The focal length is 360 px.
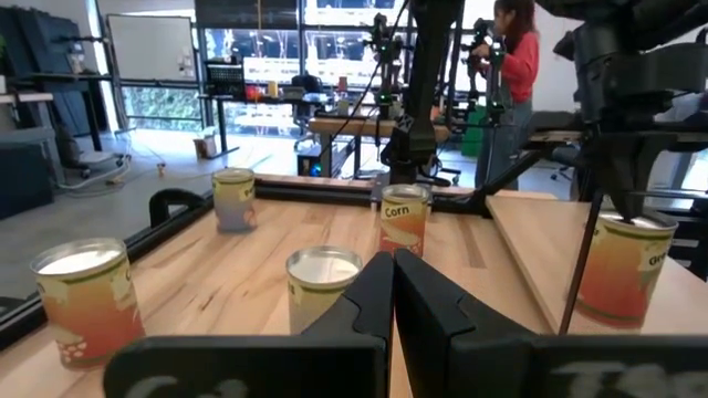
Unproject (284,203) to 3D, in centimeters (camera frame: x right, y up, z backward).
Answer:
(-14.8, -0.3, -73.2)

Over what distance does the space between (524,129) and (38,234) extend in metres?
3.11

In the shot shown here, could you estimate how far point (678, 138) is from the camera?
342mm

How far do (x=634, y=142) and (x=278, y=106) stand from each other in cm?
416.6

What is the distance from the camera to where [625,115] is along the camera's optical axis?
0.32 meters

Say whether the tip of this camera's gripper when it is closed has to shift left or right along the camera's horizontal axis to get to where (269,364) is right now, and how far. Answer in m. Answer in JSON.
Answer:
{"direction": "left", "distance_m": 0.019}

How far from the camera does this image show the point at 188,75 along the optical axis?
417.6cm

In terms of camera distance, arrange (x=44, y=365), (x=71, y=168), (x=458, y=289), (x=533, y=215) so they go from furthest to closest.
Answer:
1. (x=71, y=168)
2. (x=533, y=215)
3. (x=44, y=365)
4. (x=458, y=289)

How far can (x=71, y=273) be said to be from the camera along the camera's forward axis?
288mm

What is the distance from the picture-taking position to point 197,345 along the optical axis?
0.04 meters

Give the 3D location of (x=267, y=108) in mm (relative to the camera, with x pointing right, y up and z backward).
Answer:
(-1064, 1103, -4219)

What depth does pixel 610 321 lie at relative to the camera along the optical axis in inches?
13.00

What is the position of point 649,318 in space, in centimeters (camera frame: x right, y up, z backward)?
(27.8, -11.1, -33.7)

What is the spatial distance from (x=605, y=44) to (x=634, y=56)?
1.78 inches

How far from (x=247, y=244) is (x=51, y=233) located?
2.67 meters

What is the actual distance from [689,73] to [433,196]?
1.575 ft

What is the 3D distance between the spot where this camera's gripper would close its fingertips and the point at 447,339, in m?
0.05

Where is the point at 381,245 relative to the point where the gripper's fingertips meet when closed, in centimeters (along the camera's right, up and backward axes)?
(2.5, -4.6, -42.3)

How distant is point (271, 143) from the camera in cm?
472.5

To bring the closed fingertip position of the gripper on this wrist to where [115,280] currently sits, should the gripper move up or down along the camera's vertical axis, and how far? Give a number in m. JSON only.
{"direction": "down", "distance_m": 0.050}

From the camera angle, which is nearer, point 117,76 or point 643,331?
point 643,331

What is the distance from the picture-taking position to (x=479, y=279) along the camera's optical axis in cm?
48.4

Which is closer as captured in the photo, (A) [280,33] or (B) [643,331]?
(B) [643,331]

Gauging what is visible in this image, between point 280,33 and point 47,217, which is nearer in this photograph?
point 47,217

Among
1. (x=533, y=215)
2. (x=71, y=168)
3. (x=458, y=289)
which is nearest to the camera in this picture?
(x=458, y=289)

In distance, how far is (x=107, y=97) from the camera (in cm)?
419.1

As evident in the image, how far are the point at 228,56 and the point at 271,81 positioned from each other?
58.8 centimetres
